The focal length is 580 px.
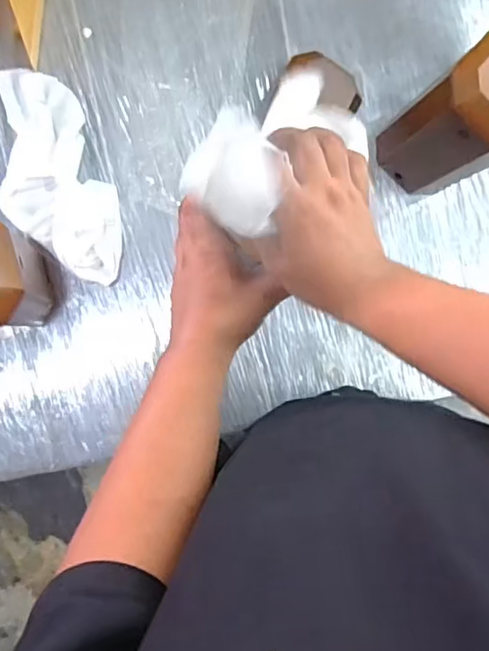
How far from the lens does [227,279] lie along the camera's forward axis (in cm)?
48.7

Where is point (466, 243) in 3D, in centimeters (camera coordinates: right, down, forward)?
(26.9, -10.1, 72.0)

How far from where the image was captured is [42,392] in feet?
2.072

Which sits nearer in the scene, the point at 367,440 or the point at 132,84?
the point at 367,440

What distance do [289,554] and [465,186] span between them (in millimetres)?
564

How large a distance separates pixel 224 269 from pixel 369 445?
0.196m

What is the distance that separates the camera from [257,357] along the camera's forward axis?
26.56 inches

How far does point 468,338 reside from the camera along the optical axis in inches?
16.20

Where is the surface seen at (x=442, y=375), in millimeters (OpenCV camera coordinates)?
(141, 35, 426)

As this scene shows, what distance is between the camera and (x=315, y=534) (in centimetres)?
30.9

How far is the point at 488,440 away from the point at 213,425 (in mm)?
193

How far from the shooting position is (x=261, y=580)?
291 mm

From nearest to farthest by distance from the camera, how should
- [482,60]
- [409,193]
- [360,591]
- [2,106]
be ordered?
[360,591]
[482,60]
[2,106]
[409,193]

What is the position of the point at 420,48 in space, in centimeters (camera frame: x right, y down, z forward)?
(21.4, -34.1, 71.7)

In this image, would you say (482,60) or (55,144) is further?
(55,144)

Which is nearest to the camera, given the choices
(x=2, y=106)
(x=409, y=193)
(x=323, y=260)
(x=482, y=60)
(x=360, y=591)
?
(x=360, y=591)

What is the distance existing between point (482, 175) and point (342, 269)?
378 millimetres

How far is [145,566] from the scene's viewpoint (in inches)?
14.59

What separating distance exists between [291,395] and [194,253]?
25.4cm

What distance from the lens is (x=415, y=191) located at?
2.309 ft

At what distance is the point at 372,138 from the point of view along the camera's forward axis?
707 millimetres

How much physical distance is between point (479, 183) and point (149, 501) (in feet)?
1.841

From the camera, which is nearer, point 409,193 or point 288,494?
point 288,494
